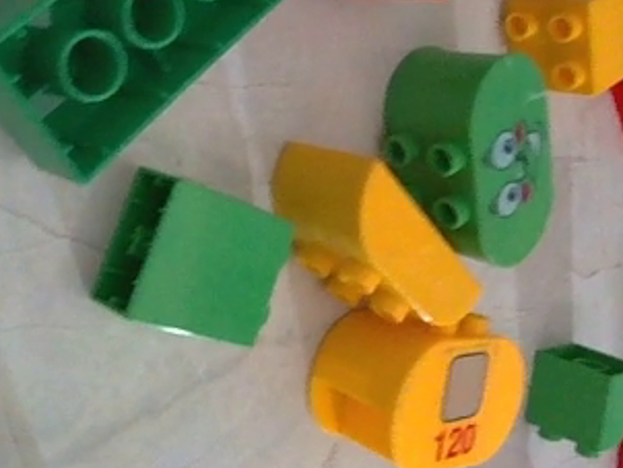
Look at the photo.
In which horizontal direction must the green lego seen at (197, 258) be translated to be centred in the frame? right
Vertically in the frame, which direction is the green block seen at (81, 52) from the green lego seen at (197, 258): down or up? up
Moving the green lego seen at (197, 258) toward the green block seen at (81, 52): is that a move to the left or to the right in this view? left
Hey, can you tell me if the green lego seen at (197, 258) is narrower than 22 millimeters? no
